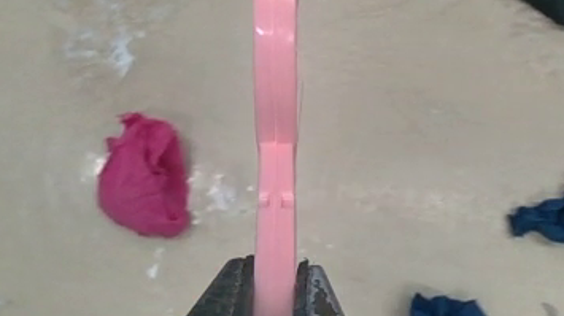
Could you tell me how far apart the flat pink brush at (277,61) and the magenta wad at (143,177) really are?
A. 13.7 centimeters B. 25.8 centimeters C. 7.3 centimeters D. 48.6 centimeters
B

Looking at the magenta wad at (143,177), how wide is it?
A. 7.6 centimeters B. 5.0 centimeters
B

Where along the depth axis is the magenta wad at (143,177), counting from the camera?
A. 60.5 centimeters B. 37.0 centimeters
B

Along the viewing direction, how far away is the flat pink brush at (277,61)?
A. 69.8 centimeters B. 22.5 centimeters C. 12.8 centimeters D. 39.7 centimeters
C

